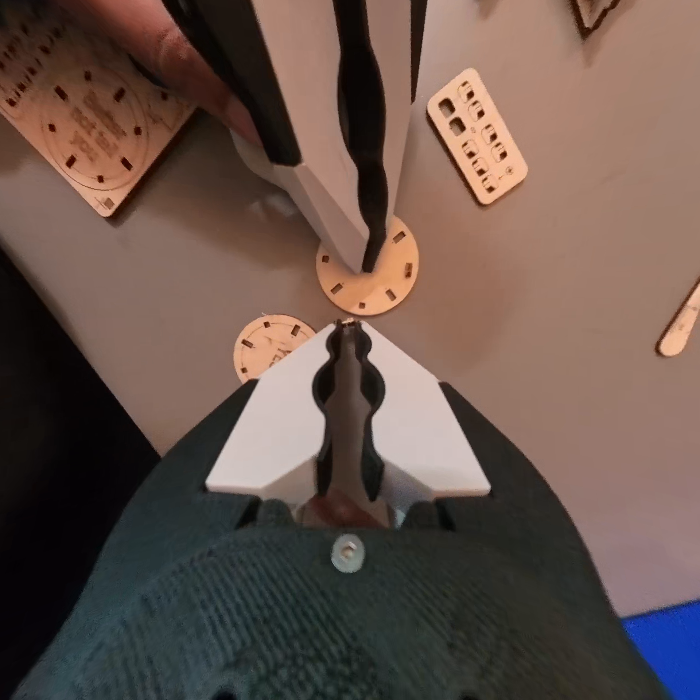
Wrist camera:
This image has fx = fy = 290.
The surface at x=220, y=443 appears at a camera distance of 7 cm.
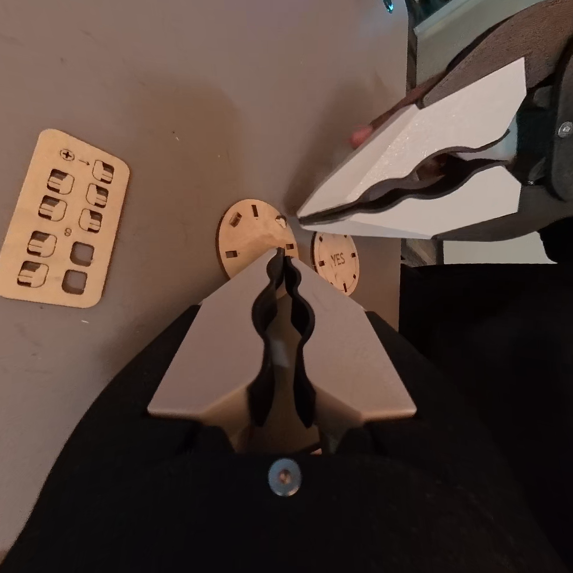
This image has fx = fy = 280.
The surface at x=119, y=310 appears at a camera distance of 10 cm.
